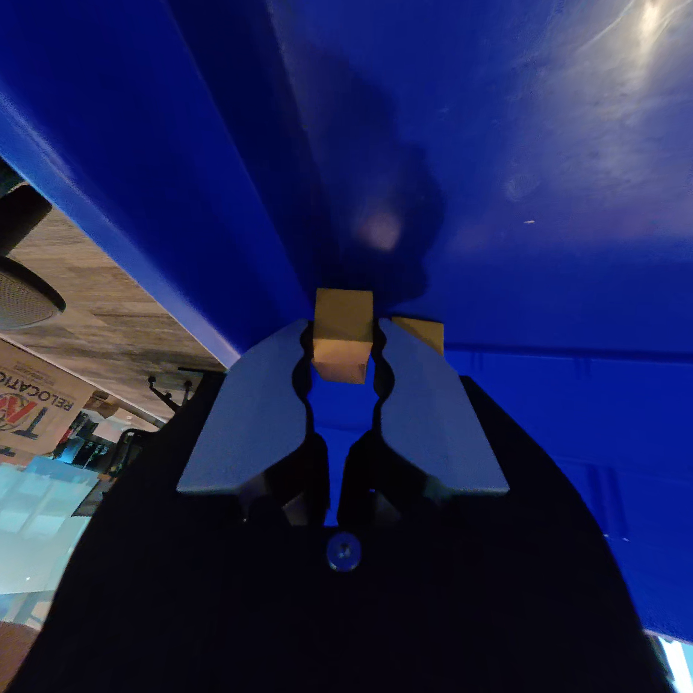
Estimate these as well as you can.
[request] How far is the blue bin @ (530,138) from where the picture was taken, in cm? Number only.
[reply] 7.9
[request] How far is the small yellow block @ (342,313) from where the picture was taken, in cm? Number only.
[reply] 12.7
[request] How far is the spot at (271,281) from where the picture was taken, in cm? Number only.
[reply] 12.2
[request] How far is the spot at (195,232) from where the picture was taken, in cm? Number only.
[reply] 8.6
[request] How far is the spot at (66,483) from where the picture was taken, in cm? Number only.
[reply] 361.1
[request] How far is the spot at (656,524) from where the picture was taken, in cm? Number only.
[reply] 11.4
